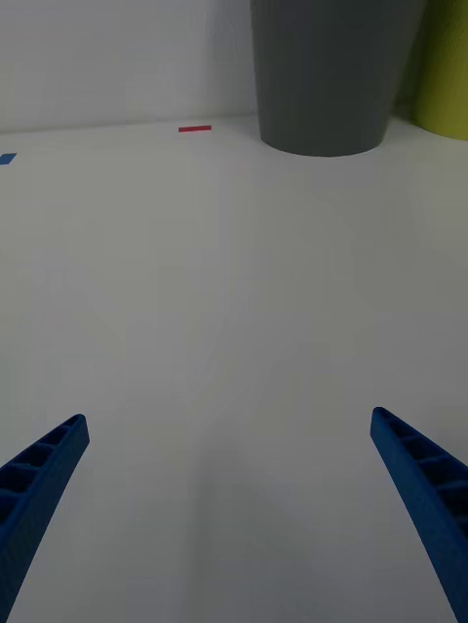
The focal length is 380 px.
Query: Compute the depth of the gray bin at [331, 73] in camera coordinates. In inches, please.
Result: 14.9 inches
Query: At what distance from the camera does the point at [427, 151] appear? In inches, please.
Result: 17.3 inches
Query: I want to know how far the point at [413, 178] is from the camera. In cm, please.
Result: 39.0 centimeters
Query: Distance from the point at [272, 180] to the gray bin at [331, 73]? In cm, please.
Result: 11.8 centimeters
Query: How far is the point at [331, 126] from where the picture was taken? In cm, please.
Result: 41.5 centimeters
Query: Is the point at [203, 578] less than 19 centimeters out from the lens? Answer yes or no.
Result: Yes
